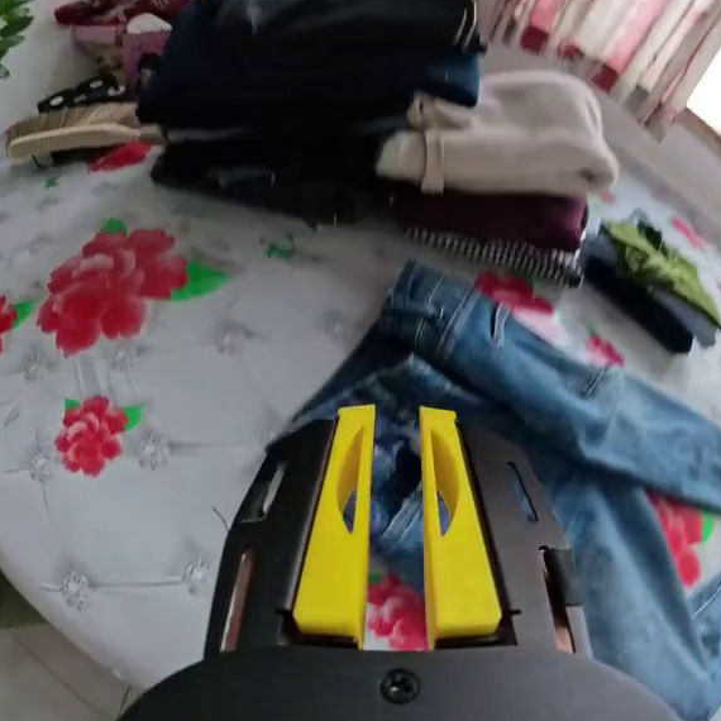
The surface at (108,555) and the surface at (295,204) differ in depth, and the closer of them is the surface at (108,555).
The surface at (216,324) and the surface at (287,203) differ in depth, and the closer of them is the surface at (216,324).
The surface at (178,320) and the surface at (511,233) differ in depth, and the closer of them is the surface at (178,320).
From the lens, the surface at (118,290) is about 35 centimetres away.
The actual distance between the surface at (295,204) and the surface at (216,324) is close to 20 centimetres.
